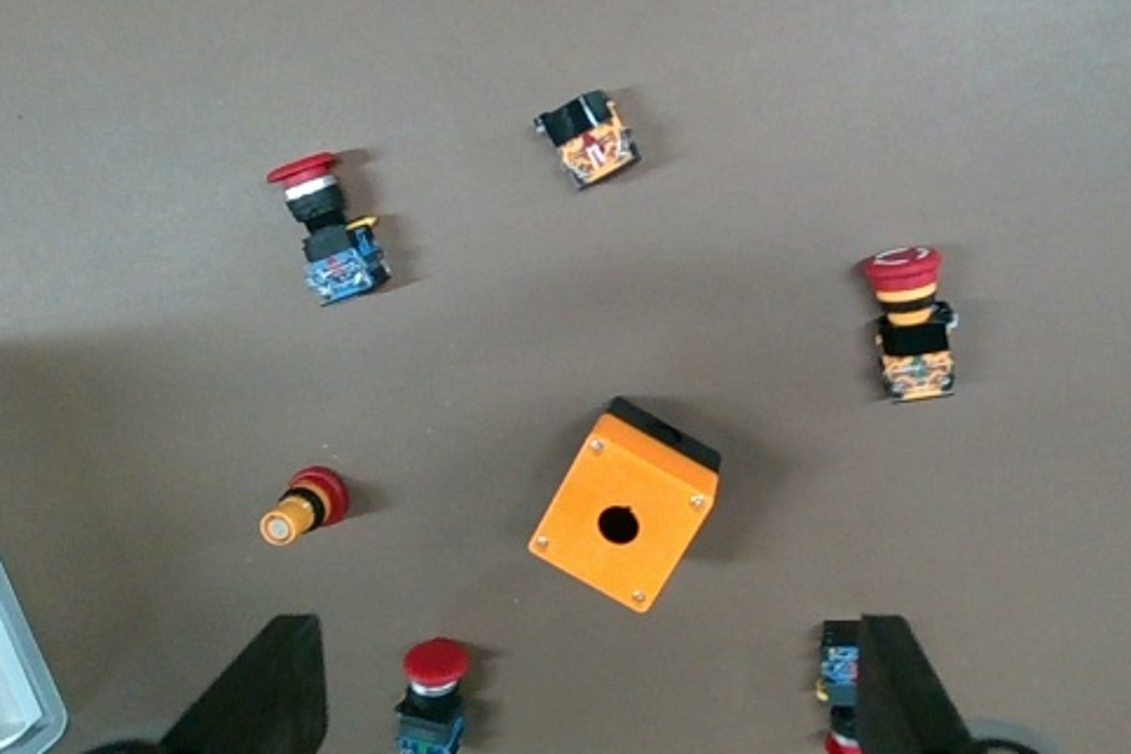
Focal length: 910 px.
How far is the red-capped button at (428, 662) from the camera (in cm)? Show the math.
Real size ≈ 3.8 cm
Opposite edges: (403, 662), (467, 662)
Size in pixels = 467 - 403 = 64 px
Distance from the camera = focal length * real size / size in pixels = 910 * 3.8 / 64 = 54.0 cm
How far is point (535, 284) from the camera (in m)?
0.51
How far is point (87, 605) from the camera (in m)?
0.61
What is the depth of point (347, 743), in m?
0.60
